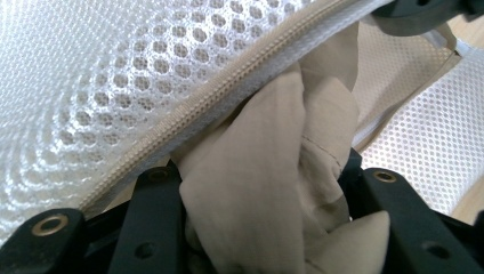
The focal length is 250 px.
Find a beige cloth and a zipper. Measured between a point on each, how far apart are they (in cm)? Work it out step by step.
Beige cloth: at (260, 164), depth ≈ 6.2 cm
Zipper: at (209, 99), depth ≈ 6.9 cm
Gap in the image plane ≈ 2.2 cm
Depth gap = 6.9 - 6.2 = 0.7 cm
Distance = √(gap in the image plane² + depth gap²) = √(2.2² + 0.7²) = 2.3 cm
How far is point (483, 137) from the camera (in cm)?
18.9
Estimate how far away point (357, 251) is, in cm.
5.4
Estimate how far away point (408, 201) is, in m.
0.065
